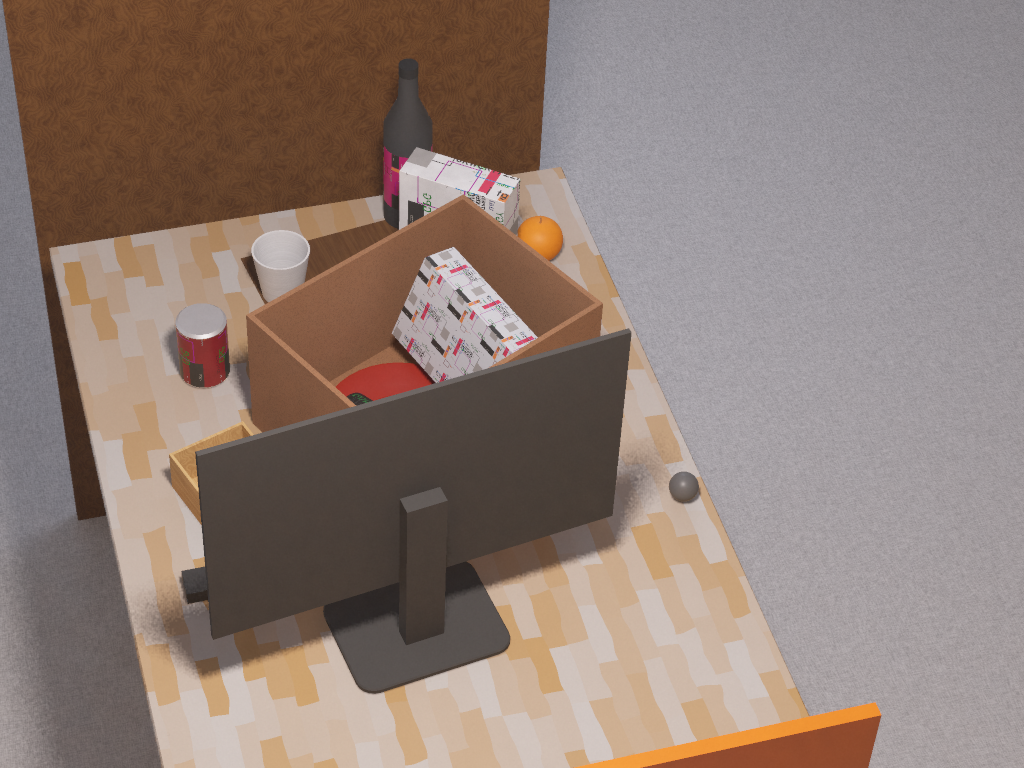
Question: Is it more than 6 m from the camera to the box at (x=457, y=320)?
Answer: no

Question: Work out how far the ball at (x=683, y=486) is from the camera's viewpoint.
Answer: Around 3.32 m.

Question: Straight-line distance, the box at (x=457, y=320) to pixel (x=500, y=277)?
Answer: About 0.15 m, straight-line.

Question: Who is nearer to the camera, the monitor at (x=411, y=507) or pixel (x=500, y=277)?
Answer: The monitor at (x=411, y=507) is the nearer one.

Question: depth from camera for the cup at (x=280, y=262)
Answer: It's 3.62 m away.

Question: So how far away from us is pixel (x=772, y=430) in this picture?
Answer: It's about 4.56 m away.

Question: Identify whichever of pixel (x=615, y=213) and pixel (x=438, y=264) lies farther from the camera.
Answer: Probably pixel (x=615, y=213).

Question: Please give distance of pixel (x=438, y=264) from the cup at (x=280, y=262).
Answer: Around 0.36 m, point to point.

